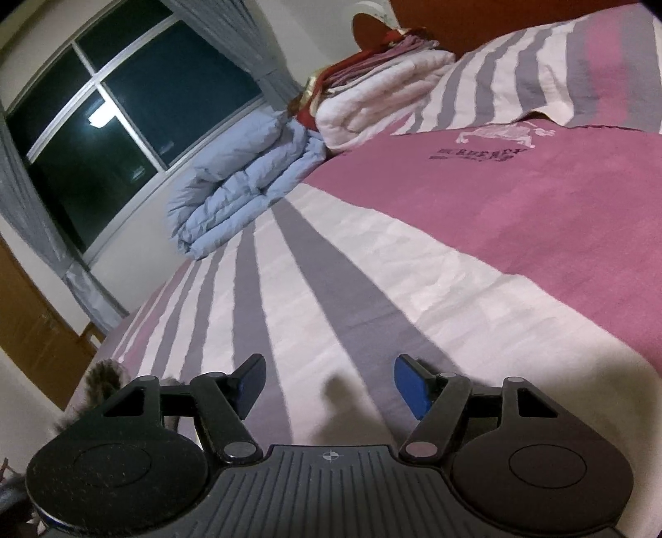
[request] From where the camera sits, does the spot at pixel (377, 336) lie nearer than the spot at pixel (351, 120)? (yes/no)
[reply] Yes.
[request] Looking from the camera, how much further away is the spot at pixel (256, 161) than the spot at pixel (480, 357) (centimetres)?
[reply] 68.9
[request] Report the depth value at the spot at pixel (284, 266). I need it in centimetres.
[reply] 40.2
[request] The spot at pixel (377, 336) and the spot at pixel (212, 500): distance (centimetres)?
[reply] 17.2
